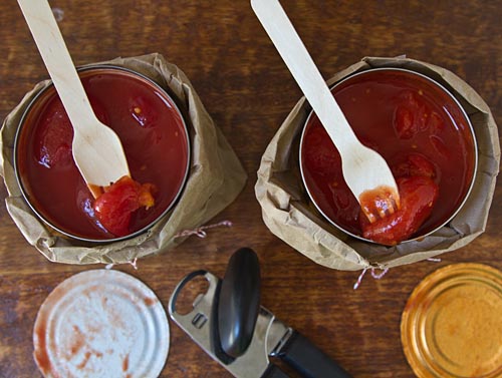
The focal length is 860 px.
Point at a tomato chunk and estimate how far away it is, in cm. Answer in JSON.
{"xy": [407, 214], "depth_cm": 47.8}
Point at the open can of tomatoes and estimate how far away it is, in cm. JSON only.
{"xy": [406, 148], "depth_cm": 49.6}
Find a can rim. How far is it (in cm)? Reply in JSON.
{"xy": [459, 107], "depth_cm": 49.0}
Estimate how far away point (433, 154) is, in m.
0.50
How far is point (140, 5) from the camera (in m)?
0.58
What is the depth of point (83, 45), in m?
0.57
